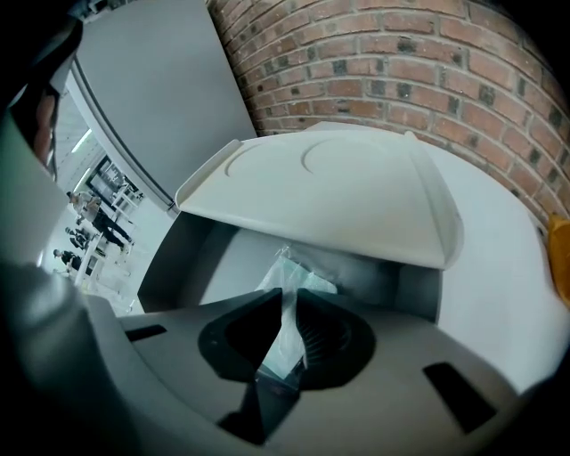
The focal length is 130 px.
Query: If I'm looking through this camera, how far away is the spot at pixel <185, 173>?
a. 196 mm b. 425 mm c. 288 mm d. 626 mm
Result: b
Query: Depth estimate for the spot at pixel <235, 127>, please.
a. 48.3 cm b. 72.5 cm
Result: a
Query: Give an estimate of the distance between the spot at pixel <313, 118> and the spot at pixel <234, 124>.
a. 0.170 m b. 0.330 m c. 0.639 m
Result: b
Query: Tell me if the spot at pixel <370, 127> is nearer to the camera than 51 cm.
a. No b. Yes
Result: b
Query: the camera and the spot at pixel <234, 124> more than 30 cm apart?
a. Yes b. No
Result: a
